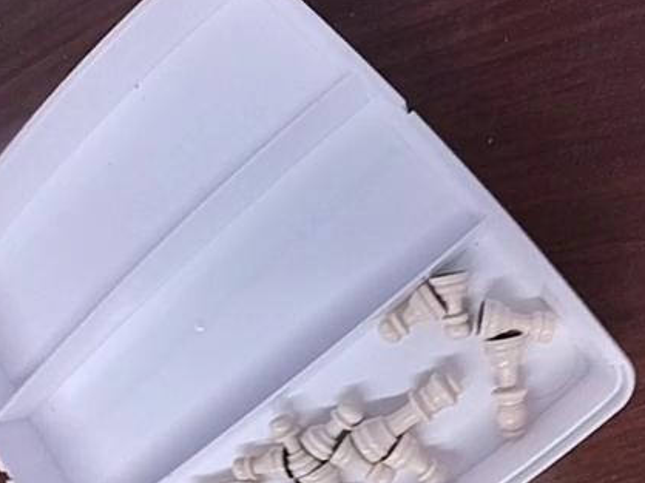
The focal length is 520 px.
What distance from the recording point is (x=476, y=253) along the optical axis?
0.702 feet

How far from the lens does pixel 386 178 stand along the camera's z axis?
0.230 m

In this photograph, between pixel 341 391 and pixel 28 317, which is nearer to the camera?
pixel 341 391

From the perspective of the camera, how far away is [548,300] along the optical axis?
20.0 centimetres

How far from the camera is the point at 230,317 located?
0.240 m

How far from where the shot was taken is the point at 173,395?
24.3 cm

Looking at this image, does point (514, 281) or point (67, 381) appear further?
point (67, 381)

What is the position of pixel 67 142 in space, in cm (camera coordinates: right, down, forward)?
(-14.3, -5.6, 26.7)

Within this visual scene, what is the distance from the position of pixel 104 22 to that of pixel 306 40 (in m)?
0.139

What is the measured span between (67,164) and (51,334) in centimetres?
9.7

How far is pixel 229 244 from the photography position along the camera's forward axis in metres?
0.245

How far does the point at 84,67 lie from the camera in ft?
0.764

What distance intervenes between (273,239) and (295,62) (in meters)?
0.088

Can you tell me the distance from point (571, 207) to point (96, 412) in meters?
0.257

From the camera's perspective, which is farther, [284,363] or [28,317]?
[28,317]

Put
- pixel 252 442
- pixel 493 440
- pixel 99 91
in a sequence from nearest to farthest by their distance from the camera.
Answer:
pixel 493 440
pixel 252 442
pixel 99 91

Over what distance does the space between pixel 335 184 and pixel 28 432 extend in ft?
0.711

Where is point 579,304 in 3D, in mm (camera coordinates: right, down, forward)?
(90, 22, 169)

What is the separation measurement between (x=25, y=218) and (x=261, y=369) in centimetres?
17.3

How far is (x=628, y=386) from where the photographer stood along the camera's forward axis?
0.161 meters

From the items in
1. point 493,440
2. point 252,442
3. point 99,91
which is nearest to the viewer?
point 493,440

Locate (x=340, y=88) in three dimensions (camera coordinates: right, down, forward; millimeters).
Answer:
(8, -68, 227)

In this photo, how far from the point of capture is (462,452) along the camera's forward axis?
8.08 inches
